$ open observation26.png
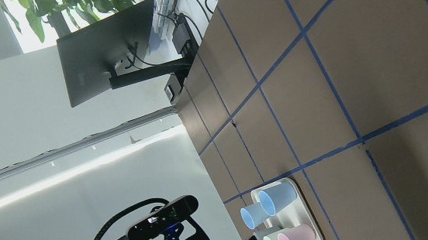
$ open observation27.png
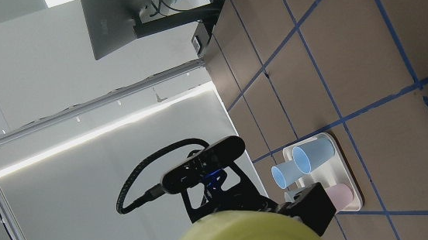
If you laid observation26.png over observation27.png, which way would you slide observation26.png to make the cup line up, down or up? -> up
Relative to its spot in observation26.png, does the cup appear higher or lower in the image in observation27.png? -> higher
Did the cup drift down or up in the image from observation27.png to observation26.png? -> down
